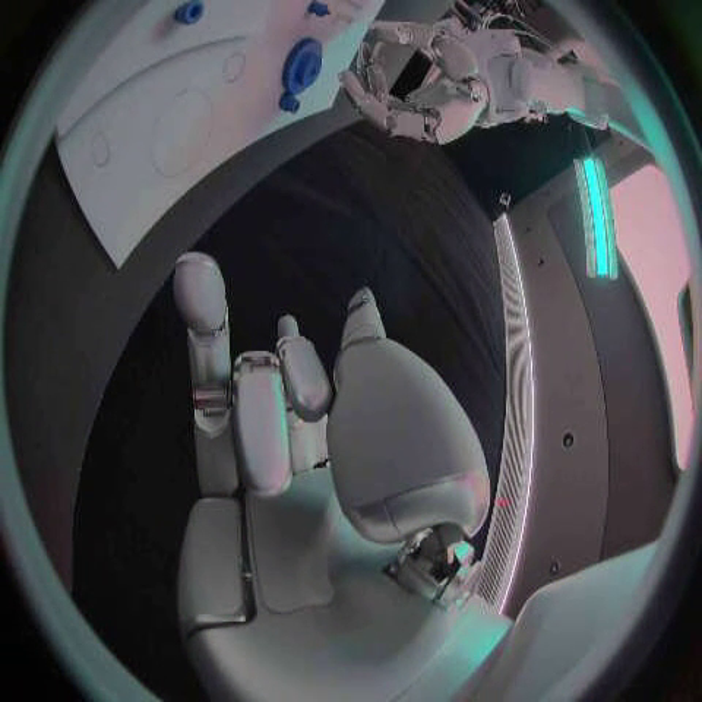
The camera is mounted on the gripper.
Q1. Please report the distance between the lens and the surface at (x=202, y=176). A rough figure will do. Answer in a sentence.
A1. The photo places the surface at (x=202, y=176) at a depth of 14 cm.

